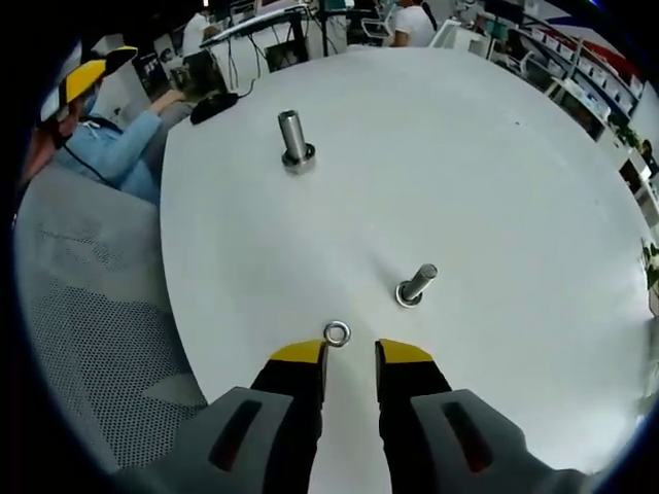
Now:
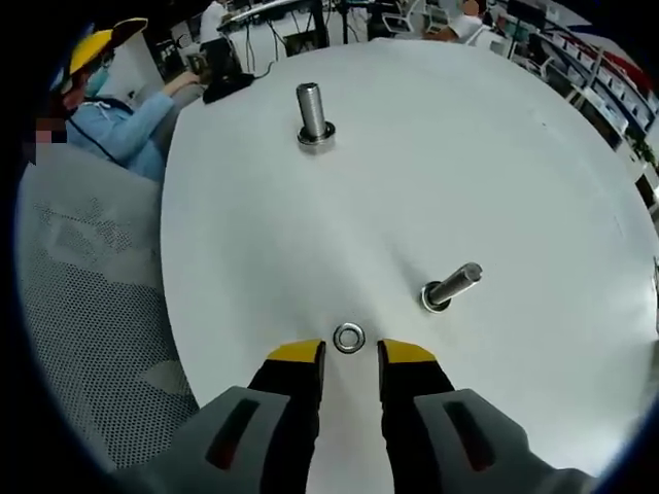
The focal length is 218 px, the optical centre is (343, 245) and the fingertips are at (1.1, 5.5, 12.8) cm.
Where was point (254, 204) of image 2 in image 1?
[246, 222]
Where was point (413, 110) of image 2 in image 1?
[387, 124]
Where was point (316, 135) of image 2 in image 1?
[298, 157]
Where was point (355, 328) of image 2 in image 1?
[342, 325]
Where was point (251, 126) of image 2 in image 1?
[238, 147]
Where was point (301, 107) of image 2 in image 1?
[283, 133]
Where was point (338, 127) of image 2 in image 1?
[316, 146]
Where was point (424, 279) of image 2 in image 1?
[397, 279]
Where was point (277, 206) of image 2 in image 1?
[266, 223]
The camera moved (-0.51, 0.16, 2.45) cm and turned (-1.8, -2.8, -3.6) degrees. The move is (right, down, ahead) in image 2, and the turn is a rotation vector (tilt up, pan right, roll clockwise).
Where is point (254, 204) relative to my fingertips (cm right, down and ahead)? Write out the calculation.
Match in image 1: (246, 222)
Lens distortion: small
Corrected for the turn = (246, 222) rotated by (1.8, 2.8, 3.6) degrees = (260, 210)
Shift in x = 260 - 254 = 6 px, too small to triangulate
Depth by eye ~ 17.4 cm
Right of the camera ~ -7.7 cm
Down from the camera ~ -3.5 cm
From the fingertips = (right, down, depth) - fingertips = (-7.7, -3.5, 17.4) - (1.1, 5.5, 12.8) = (-8.8, -9.0, 4.6) cm
Is that point where the fingertips would close? no
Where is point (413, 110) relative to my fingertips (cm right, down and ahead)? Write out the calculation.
Match in image 1: (387, 124)
Lens distortion: too large to triangulate
Depth by eye ~ 22.0 cm
Right of the camera ~ 8.5 cm
Down from the camera ~ -16.5 cm
From the fingertips = (right, down, depth) - fingertips = (8.5, -16.5, 22.0) - (1.1, 5.5, 12.8) = (7.4, -22.0, 9.2) cm
Is that point where the fingertips would close? no
